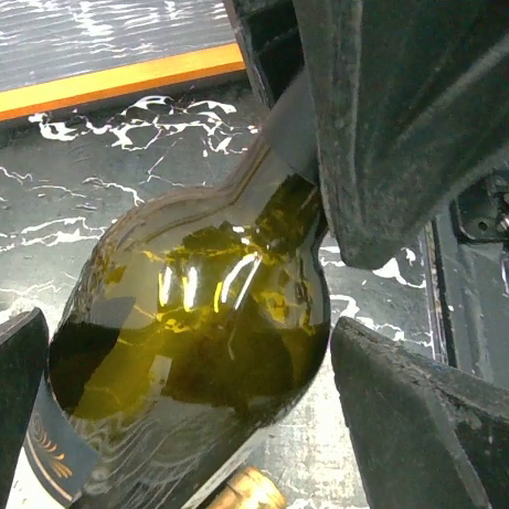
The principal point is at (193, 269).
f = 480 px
How would the fingertips need to move, in mm along the camera axes x right, y down, z forward, to reach the dark wine bottle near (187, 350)? Give x, y, z. -> (1, 1, -37)
